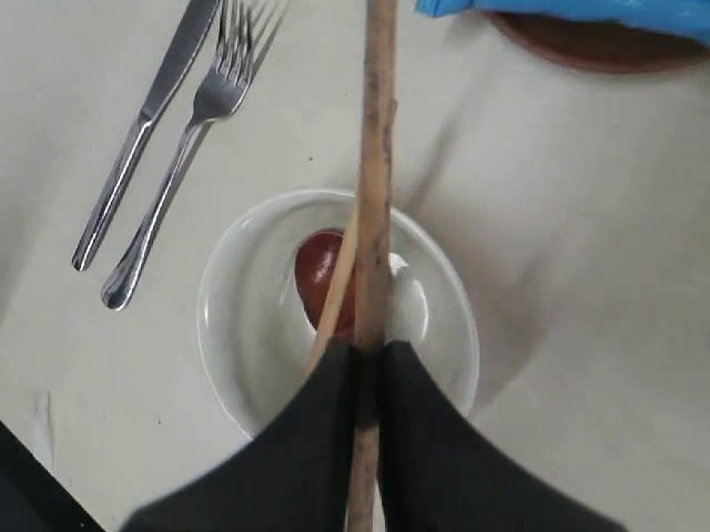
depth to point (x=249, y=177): 30 cm.
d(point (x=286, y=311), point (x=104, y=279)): 14 cm.
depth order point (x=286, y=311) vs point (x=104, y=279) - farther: Point (x=104, y=279).
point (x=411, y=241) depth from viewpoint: 26 cm.
